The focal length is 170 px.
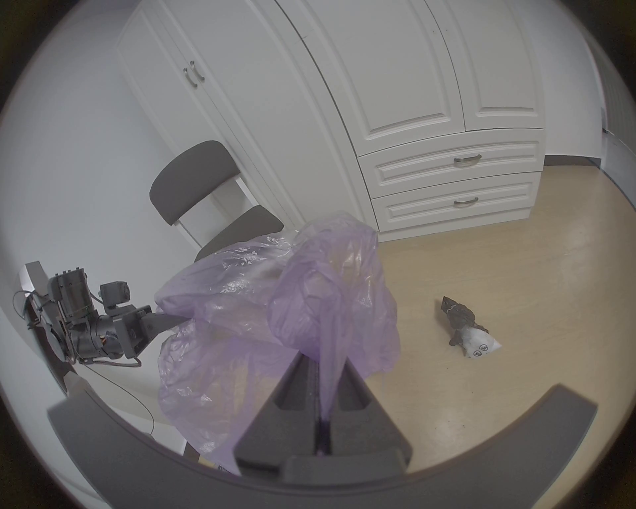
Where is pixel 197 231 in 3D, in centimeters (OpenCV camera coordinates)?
(-75.8, -14.7, 93.9)

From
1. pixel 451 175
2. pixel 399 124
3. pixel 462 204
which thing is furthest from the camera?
pixel 462 204

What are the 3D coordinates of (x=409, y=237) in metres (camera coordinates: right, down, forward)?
(0.449, -0.084, 0.784)

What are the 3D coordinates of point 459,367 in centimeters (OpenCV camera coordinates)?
(41.7, 33.4, 35.8)

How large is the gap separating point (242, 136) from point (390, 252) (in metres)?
0.819

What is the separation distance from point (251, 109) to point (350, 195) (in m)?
0.507

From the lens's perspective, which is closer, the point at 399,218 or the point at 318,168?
the point at 318,168

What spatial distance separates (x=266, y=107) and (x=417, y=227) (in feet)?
2.611

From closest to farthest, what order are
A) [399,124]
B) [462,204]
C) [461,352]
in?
[461,352], [399,124], [462,204]

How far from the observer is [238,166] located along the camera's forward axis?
66.8cm

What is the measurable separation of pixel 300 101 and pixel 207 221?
921 millimetres

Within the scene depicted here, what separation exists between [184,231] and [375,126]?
0.858 m

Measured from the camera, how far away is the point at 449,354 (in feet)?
1.309

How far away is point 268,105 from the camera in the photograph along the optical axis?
0.467 metres

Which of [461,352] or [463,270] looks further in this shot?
[463,270]

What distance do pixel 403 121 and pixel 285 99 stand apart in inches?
15.40

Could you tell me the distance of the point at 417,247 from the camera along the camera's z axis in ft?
2.380

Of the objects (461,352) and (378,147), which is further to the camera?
(378,147)

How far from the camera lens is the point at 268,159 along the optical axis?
0.628 m

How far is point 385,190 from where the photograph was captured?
2.050 ft

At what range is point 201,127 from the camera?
1.766 feet

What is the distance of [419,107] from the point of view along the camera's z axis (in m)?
0.383

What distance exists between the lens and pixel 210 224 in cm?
103.2
